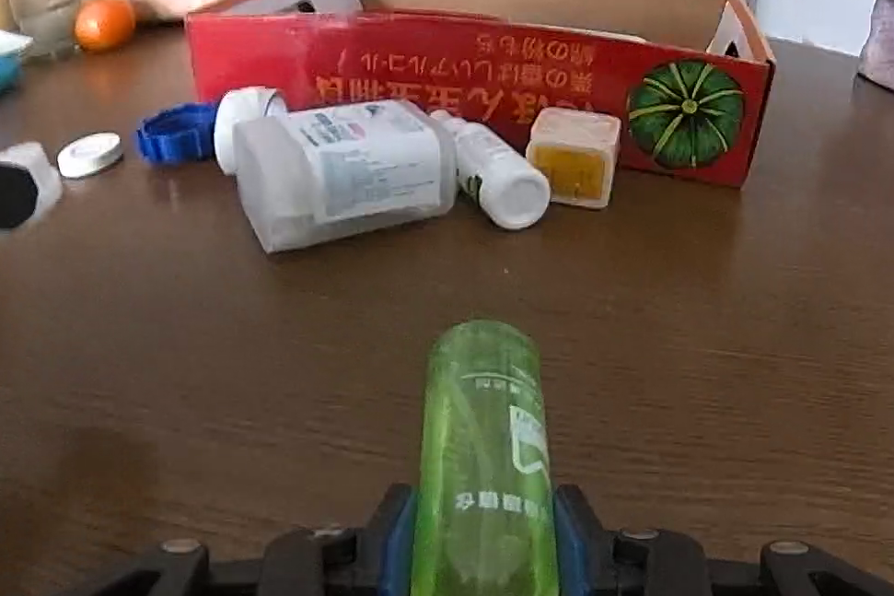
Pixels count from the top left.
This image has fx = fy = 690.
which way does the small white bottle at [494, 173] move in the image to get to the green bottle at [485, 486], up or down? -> down
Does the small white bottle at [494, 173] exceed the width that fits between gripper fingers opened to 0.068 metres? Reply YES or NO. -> NO
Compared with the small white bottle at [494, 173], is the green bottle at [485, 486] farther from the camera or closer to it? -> closer
